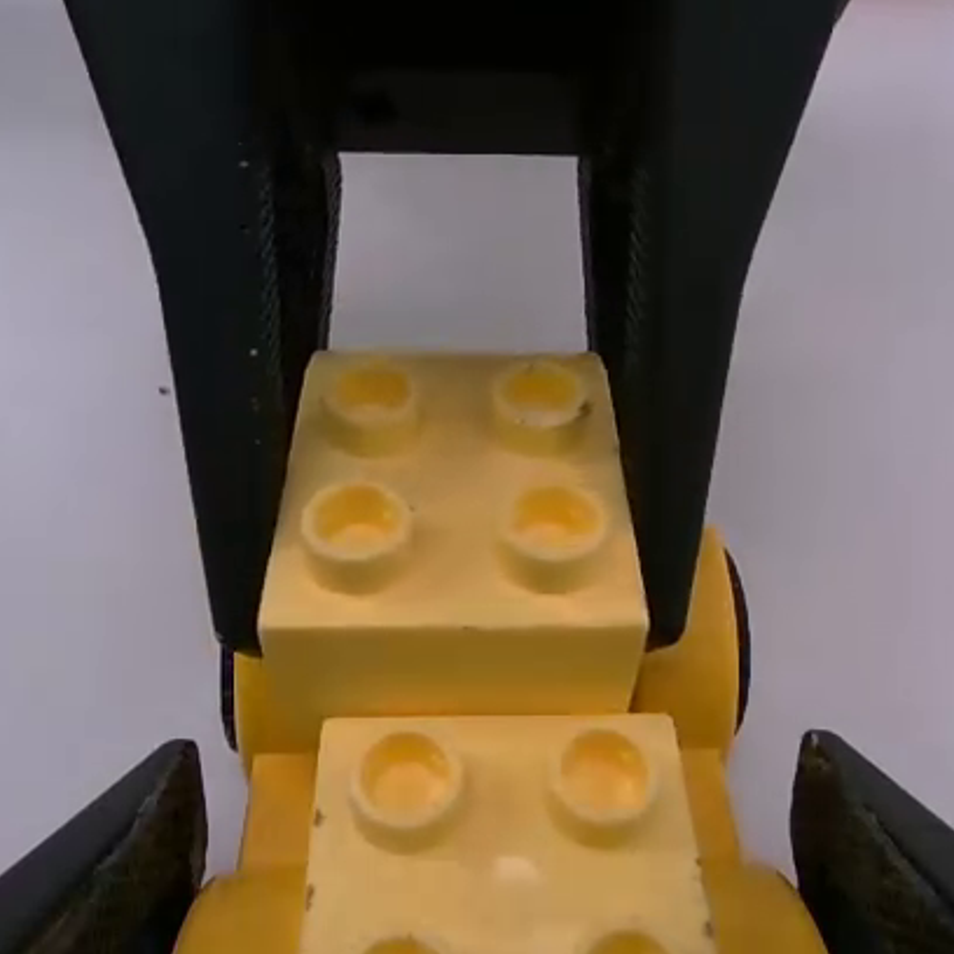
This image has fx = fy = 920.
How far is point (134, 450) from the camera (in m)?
0.157
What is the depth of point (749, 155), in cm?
7.5
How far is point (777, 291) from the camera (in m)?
0.201
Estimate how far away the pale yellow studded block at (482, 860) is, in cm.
7.1
